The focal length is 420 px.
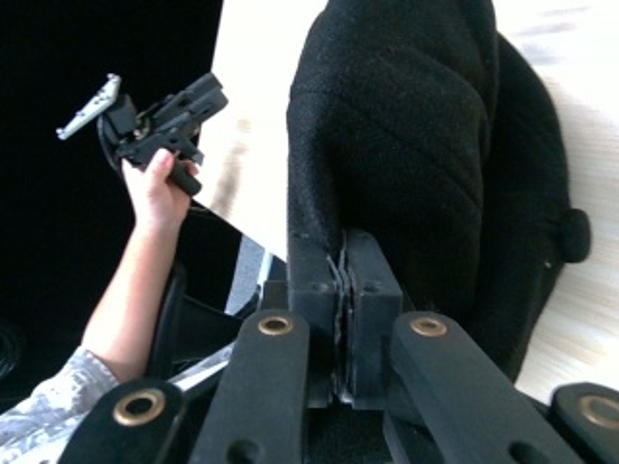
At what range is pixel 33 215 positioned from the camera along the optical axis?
120.5 cm

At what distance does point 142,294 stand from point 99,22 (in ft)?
3.19

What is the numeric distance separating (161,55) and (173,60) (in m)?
0.04

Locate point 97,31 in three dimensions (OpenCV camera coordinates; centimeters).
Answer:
(-58.9, -55.7, 113.7)

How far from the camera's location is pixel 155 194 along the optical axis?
0.48 meters

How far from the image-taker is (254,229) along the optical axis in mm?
505

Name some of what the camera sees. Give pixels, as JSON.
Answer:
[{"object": "cap", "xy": [403, 124]}]

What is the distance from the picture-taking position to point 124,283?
0.52m

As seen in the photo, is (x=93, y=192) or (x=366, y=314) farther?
(x=93, y=192)

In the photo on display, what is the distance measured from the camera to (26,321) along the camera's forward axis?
1.30 metres

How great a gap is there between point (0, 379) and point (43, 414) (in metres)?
1.11

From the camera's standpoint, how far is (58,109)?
3.760 feet

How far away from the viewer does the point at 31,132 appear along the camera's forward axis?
1128 millimetres

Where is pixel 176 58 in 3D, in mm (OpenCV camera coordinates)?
(-408, -533, 1273)

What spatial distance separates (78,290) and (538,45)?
4.786 feet

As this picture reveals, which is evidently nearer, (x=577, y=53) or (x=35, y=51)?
(x=577, y=53)

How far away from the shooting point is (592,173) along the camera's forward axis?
0.22 metres

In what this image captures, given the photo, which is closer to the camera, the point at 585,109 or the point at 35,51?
the point at 585,109
